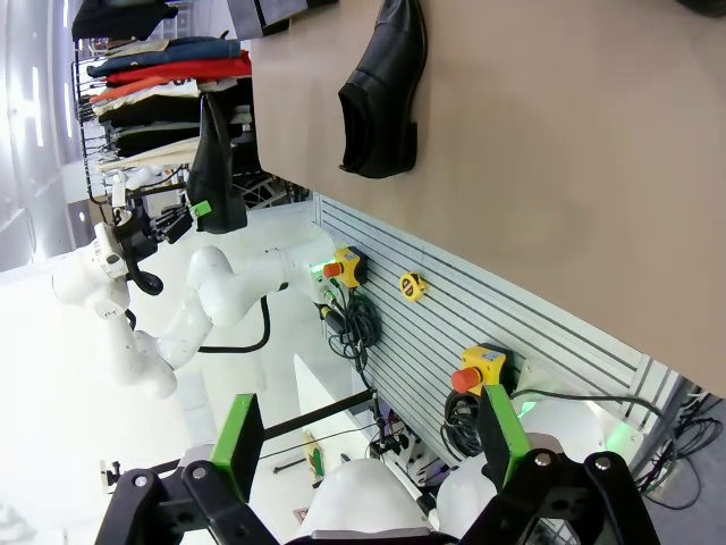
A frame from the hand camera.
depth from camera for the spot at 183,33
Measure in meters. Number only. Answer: 4.723
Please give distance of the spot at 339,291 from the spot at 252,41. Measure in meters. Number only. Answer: 0.758
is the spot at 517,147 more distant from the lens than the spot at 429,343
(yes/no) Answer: no
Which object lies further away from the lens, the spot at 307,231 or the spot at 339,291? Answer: spot at 307,231
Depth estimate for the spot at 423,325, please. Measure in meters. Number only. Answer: 0.895
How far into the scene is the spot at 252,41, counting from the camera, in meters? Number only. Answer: 0.997
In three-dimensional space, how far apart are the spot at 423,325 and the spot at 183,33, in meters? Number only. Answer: 5.917
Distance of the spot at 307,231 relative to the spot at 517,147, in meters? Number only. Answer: 1.958
